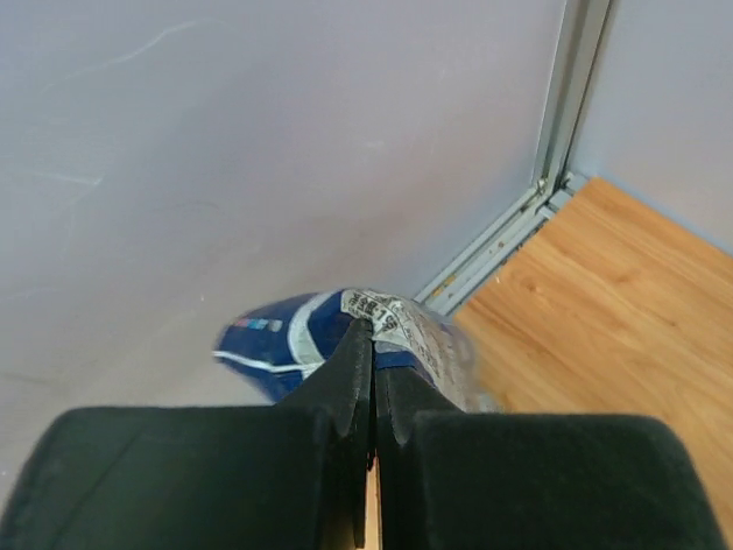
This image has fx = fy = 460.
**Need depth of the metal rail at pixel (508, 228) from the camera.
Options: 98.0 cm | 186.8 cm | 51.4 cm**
51.4 cm

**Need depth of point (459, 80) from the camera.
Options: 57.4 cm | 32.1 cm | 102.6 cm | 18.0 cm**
32.1 cm

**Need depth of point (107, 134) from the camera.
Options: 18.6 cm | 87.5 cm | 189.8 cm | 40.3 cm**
18.6 cm

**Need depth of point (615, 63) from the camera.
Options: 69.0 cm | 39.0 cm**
39.0 cm

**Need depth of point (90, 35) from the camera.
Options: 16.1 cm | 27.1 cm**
16.1 cm

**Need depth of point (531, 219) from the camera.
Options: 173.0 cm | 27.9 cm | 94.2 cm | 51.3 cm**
51.3 cm

